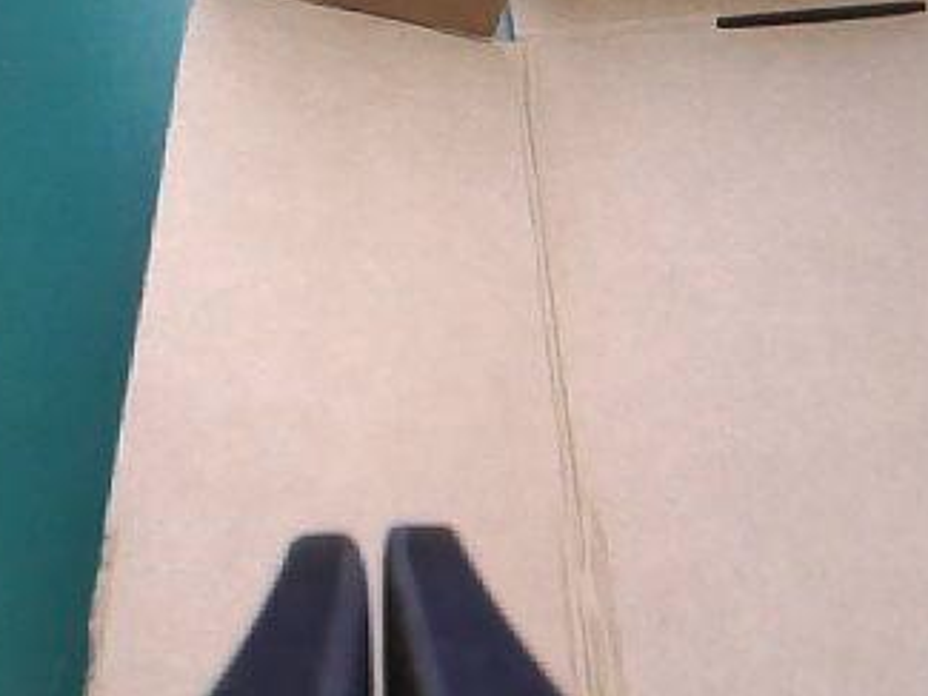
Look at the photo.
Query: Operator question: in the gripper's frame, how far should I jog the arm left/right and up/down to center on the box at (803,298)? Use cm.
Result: right 11.0 / down 6.0
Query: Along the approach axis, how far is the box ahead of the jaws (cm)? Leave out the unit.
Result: 22.1
